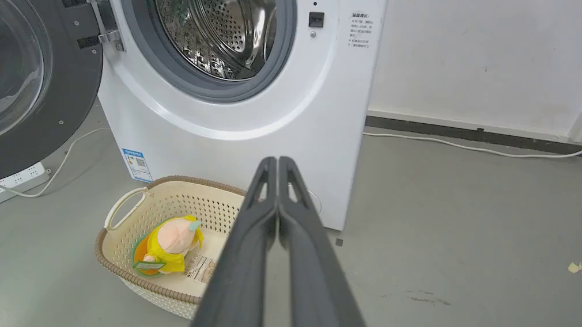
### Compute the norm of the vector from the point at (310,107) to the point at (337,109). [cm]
about 4.7 centimeters

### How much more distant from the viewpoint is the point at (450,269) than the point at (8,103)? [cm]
about 21.3 centimeters

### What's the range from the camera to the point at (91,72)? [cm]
about 51.6 centimeters

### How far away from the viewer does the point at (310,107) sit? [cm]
about 49.6 centimeters

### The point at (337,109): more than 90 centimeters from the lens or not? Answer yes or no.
no

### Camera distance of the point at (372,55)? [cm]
about 41.7 centimeters

